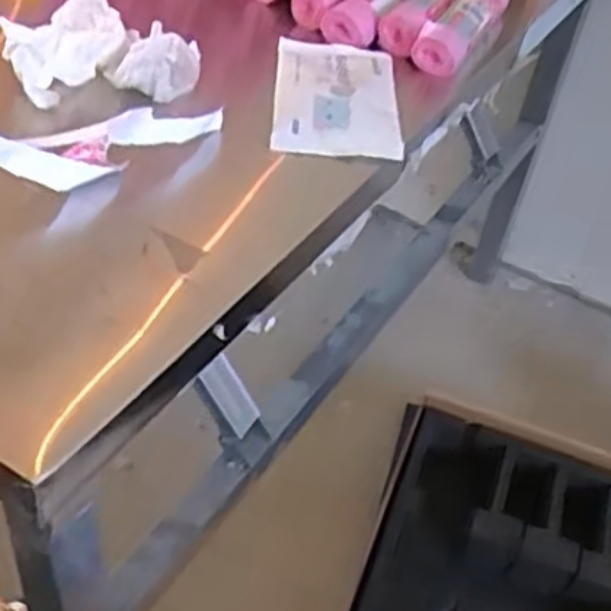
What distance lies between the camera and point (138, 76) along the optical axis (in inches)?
18.68

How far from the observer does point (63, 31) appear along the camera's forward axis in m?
0.514

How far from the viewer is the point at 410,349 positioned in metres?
1.050

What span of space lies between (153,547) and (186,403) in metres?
0.390

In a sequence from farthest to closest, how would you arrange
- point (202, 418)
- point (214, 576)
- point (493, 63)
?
point (202, 418) → point (214, 576) → point (493, 63)

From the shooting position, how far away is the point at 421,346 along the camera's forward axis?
41.56 inches

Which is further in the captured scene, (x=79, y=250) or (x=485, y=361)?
(x=485, y=361)

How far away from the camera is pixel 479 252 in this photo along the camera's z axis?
119.8cm

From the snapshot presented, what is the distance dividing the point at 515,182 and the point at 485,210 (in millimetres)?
64

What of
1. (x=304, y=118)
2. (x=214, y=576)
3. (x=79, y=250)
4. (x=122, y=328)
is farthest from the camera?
(x=214, y=576)

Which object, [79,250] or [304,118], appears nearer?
[79,250]

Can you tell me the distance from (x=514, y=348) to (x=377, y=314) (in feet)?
1.237

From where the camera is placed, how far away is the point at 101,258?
402 mm

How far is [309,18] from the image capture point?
57.7 cm

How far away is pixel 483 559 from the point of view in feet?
2.525

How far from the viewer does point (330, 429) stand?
988 millimetres

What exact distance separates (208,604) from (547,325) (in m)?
0.606

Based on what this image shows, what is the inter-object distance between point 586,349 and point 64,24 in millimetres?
761

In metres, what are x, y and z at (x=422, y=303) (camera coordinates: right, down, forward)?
(0.152, -0.003, 1.103)

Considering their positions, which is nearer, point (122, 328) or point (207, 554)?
point (122, 328)

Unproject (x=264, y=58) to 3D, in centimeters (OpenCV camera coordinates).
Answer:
(-3.1, -18.6, 63.4)

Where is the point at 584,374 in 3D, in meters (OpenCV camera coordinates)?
(0.331, 0.082, 1.005)

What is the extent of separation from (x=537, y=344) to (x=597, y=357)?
74mm
